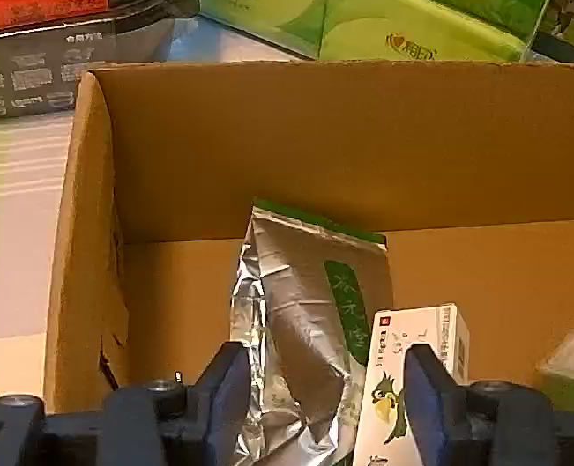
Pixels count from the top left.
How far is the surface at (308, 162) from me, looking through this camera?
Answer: 320 mm
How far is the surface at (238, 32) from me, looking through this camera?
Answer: 477 mm
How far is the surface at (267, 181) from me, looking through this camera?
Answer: 328 mm
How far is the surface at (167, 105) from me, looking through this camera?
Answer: 277 mm
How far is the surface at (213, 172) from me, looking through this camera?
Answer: 317 mm
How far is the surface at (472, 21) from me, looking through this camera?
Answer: 369 mm
